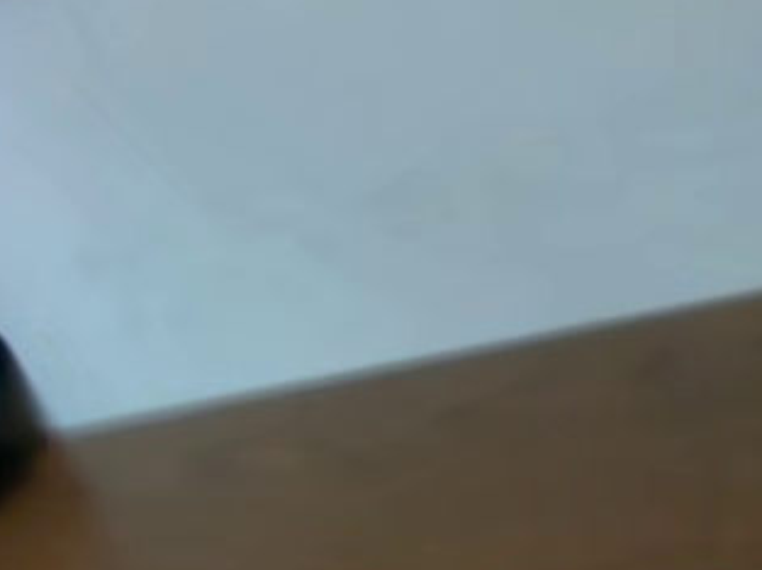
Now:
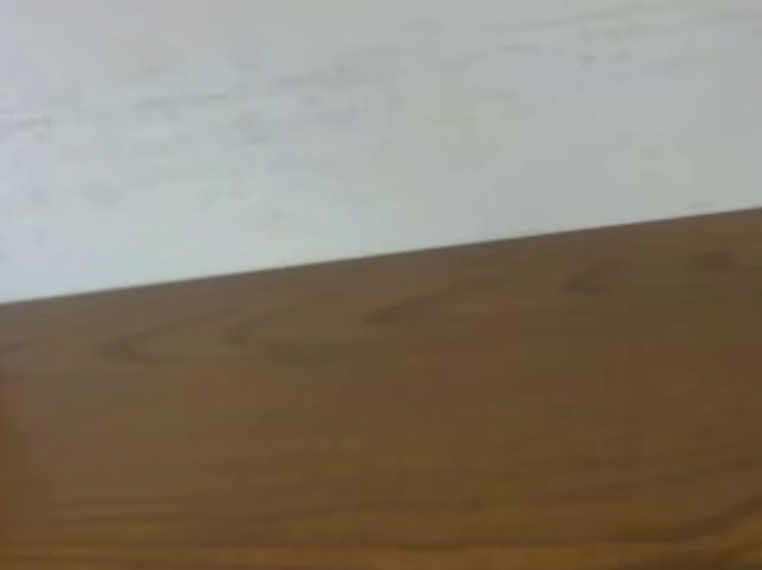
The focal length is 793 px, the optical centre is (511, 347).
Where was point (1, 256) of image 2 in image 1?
[96, 379]
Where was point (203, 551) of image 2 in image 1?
out of view
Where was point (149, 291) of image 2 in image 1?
[232, 402]
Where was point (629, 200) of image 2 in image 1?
[684, 283]
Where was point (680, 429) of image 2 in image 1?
[754, 515]
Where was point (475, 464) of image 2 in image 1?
[552, 561]
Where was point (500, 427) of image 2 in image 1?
[573, 522]
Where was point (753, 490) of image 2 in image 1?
out of view
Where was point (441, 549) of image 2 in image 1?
out of view
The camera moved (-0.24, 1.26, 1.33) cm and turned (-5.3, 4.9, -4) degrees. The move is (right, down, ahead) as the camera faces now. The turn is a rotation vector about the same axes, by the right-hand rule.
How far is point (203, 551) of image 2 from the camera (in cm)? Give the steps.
In image 1: out of view, so can't triangulate
Estimated depth ≈ 36.1 cm
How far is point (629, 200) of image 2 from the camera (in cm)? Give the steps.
In image 1: (684, 283)
Lens distortion: small
With the camera's turn undone = (684, 283) rotated by (5.3, -4.9, 4) degrees = (622, 220)
Disparity in y = 220 - 200 = 20 px
Pixels from centre = 220 - 347 = -127 px
Depth = (focal length * move down - pixels from centre * move ahead) / disparity = (793 * 1.26 - (-127) * 1.33) / 20 = (999.18 - (-168.91)) / 20 = 1168.09 / 20 = 58.4 cm
